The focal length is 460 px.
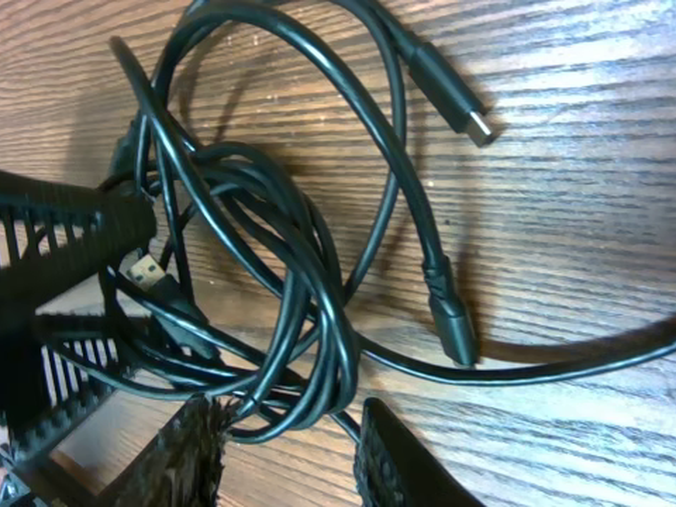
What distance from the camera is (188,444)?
0.068 m

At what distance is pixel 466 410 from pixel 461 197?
67mm

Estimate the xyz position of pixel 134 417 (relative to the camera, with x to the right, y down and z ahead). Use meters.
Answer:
(-0.128, 0.104, 0.277)

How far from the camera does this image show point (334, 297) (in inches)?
4.63

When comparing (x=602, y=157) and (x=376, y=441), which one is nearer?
(x=376, y=441)

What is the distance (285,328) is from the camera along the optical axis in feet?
0.420

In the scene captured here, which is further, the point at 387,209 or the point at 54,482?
the point at 54,482

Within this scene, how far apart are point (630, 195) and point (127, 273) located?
0.154 meters

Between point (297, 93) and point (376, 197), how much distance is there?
44mm

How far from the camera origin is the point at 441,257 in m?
0.119

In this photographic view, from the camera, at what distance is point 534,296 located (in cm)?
12.8

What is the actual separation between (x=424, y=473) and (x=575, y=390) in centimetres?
8.3

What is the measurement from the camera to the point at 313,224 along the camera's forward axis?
0.137 m

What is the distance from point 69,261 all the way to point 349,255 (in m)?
0.086

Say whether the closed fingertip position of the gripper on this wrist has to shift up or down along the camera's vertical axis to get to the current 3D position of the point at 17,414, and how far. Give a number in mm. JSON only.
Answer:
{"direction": "down", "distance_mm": 32}

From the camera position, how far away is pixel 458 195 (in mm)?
132

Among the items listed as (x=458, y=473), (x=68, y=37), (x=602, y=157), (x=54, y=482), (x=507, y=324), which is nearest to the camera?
(x=602, y=157)

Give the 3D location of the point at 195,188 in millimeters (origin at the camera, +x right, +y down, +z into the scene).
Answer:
(-39, -18, 122)

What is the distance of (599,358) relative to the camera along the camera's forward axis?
12.1 centimetres

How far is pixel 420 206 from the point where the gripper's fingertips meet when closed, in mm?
56

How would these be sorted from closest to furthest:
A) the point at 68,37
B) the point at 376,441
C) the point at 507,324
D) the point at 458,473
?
the point at 376,441, the point at 507,324, the point at 458,473, the point at 68,37

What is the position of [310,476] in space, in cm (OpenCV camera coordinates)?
(-1.2, 9.7, 19.8)

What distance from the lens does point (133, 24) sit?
7.40 inches

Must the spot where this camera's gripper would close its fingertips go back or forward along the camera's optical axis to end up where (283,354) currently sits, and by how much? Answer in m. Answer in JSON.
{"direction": "forward", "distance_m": 0.035}

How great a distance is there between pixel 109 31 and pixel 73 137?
67mm

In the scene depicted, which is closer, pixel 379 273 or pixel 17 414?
pixel 379 273

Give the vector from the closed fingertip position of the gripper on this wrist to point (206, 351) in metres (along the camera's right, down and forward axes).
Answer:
(-0.040, 0.002, 0.071)
